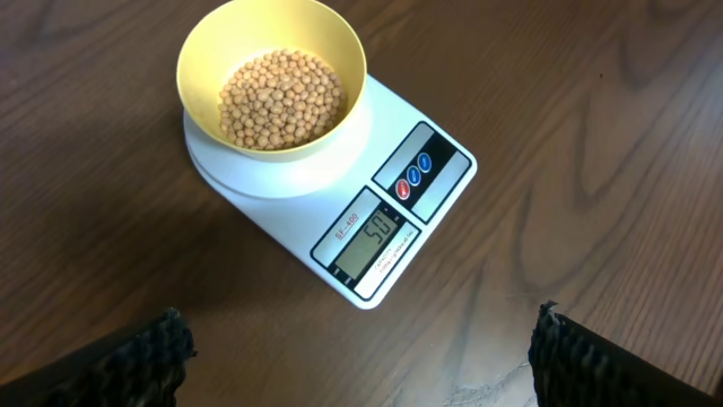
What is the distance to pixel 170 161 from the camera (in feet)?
0.983

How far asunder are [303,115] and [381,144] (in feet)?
0.214

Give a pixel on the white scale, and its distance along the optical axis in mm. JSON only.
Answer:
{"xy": [339, 192], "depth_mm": 275}

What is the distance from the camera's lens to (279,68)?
274mm

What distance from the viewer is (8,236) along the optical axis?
27.5 centimetres

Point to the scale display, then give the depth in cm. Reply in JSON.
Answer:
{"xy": [375, 237], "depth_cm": 27.3}

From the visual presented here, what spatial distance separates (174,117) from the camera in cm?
31.1

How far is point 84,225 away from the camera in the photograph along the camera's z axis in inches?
11.05

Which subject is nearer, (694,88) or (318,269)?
(318,269)

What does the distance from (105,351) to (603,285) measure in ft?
1.077

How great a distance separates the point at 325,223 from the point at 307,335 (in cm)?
8.3

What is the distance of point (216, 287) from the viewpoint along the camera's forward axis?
10.76 inches

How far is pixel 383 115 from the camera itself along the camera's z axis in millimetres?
295

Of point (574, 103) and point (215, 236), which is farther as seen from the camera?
point (574, 103)

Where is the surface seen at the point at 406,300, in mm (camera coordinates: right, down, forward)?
(32, 73, 278)

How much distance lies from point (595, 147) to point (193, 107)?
32.8cm

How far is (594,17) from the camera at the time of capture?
369 millimetres

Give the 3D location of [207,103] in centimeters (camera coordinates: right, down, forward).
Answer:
(-10.8, -6.9, 25.1)

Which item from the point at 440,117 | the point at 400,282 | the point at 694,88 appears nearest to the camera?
the point at 400,282

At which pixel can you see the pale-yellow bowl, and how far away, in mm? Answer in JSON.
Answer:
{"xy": [271, 79], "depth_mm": 268}
